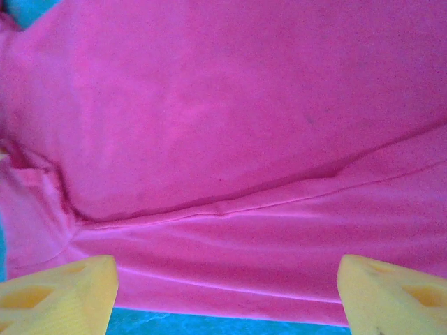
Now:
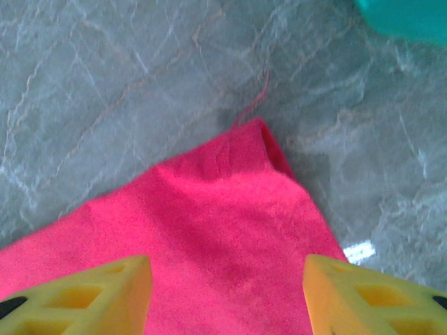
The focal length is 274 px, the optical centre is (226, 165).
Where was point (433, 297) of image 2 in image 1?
on the gripper
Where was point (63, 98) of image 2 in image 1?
out of view
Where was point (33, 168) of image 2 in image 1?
out of view
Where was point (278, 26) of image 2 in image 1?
out of view
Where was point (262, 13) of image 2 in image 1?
out of view
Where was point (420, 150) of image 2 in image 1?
out of view
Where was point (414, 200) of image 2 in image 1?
out of view
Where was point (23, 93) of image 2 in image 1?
out of view
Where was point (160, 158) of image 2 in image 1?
out of view
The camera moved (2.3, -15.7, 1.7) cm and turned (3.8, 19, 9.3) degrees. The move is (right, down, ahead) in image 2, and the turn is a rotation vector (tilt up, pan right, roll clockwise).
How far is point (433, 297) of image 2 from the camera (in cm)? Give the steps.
Same point in image 1: it moves with the camera, so can't triangulate
Estimated depth ~ 6.3 cm
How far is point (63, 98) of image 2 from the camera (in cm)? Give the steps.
Same point in image 1: out of view, so can't triangulate
Estimated depth ~ 12.6 cm
